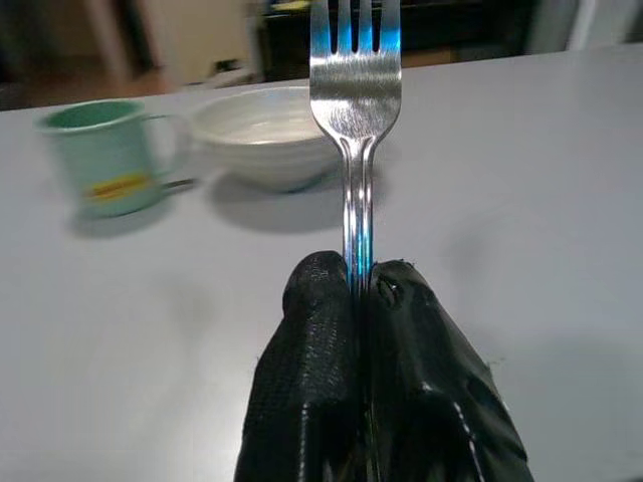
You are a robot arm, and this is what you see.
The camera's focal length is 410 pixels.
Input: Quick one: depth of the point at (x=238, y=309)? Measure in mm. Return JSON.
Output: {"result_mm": 245}
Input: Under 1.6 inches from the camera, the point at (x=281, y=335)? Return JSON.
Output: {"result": false}
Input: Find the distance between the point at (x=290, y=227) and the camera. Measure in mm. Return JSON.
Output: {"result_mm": 315}
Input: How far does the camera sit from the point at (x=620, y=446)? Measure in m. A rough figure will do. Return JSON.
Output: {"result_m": 0.17}
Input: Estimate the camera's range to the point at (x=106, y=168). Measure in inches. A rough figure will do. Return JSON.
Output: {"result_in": 12}
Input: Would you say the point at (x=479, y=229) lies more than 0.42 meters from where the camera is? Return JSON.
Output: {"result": false}
